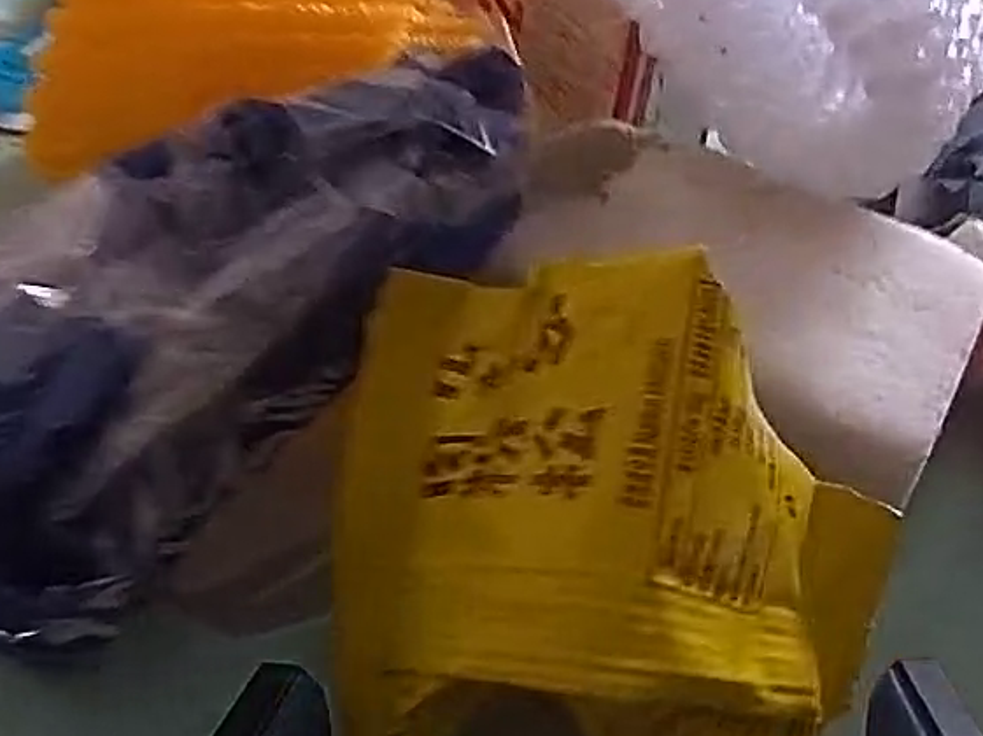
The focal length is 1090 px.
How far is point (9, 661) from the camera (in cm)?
12.7
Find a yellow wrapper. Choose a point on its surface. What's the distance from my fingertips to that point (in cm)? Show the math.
Where the fingertips would meet: pixel (586, 685), depth ≈ 13.1 cm
Yellow wrapper: pixel (575, 512), depth ≈ 10.2 cm
Forward = object depth - fingertip depth = 10.2 - 13.1 = -2.9 cm
Right of the fingertips ≈ -0.1 cm
Down from the fingertips ≈ -2.4 cm
Total distance = sqrt(forward^2 + right^2 + down^2) = sqrt((-2.9)^2 + (-0.1)^2 + (-2.4)^2) = 3.8 cm
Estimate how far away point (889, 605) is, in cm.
15.6
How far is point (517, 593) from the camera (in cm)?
10.2
